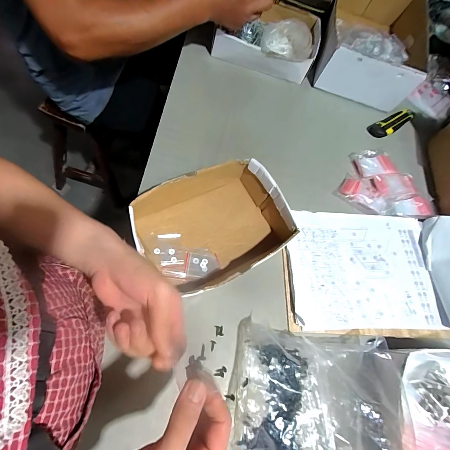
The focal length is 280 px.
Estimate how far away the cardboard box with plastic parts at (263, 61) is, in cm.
64.6
